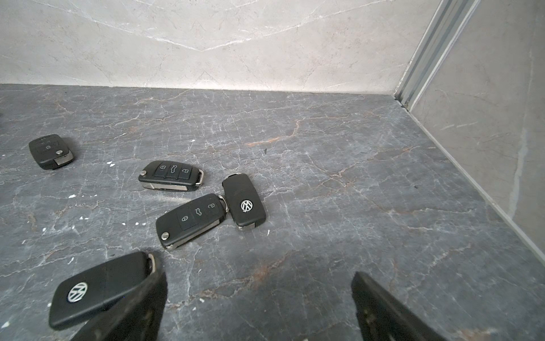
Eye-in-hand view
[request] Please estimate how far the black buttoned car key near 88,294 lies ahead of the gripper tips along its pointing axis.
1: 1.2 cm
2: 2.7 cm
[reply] 2: 2.7 cm
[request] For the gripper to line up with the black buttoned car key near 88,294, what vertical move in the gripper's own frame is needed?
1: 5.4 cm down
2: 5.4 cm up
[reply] 1: 5.4 cm down
